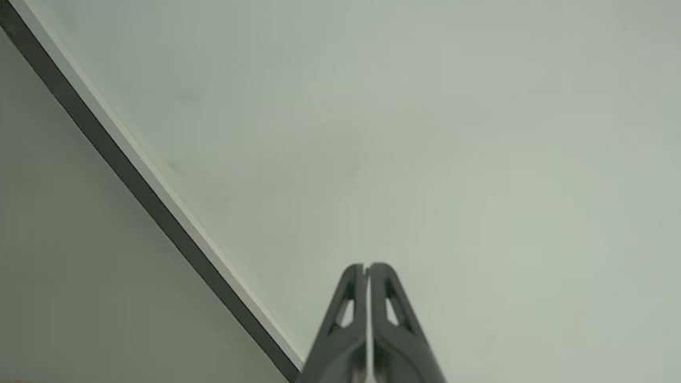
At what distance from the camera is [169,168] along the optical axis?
0.65 meters

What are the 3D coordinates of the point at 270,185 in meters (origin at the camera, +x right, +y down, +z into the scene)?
(-0.111, -0.010, 0.636)

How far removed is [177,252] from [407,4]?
0.55m

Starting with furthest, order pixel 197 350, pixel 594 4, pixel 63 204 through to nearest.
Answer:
1. pixel 197 350
2. pixel 63 204
3. pixel 594 4

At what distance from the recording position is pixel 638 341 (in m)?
0.63

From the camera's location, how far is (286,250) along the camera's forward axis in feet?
2.24

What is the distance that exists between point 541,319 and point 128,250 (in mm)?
709

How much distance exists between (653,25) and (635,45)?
0.03 meters

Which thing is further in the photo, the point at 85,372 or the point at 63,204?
the point at 63,204

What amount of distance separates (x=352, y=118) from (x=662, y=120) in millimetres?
417

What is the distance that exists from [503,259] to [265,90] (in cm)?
45.4

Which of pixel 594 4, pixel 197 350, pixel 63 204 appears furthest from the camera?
pixel 197 350

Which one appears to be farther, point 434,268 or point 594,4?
point 434,268

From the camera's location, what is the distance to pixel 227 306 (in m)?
0.75

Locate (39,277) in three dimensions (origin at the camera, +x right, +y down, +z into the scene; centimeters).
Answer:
(-38.4, 10.9, 49.0)

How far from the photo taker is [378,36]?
20.70 inches

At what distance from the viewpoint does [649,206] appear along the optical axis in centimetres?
54.5

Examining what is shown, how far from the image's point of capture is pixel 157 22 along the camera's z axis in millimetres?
566

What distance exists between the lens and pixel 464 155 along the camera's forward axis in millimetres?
565

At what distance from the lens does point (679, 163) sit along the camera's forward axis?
1.691 feet

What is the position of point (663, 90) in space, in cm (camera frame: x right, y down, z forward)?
(41.6, -13.2, 48.8)

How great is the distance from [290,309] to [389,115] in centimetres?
41.4

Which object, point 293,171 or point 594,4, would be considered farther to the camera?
point 293,171
